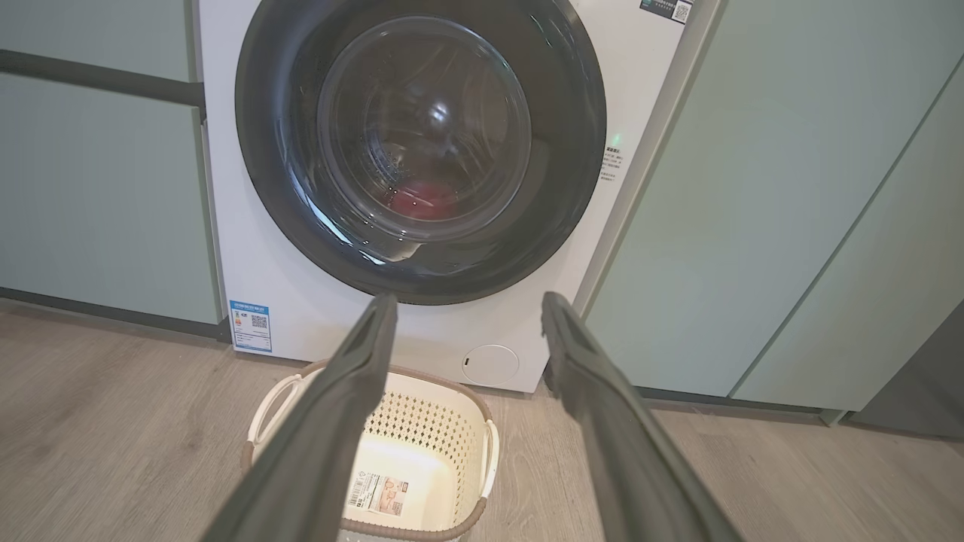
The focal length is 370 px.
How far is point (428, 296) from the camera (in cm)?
60.1
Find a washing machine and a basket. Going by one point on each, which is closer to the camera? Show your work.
Washing machine: pixel (426, 123), depth ~ 53.0 cm
Basket: pixel (426, 458), depth ~ 61.7 cm
Depths: 53.0 < 61.7
Closer: washing machine
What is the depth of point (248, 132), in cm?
48.2
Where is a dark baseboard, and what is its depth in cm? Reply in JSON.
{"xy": [215, 332], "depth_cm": 69.5}
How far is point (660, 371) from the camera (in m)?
0.773
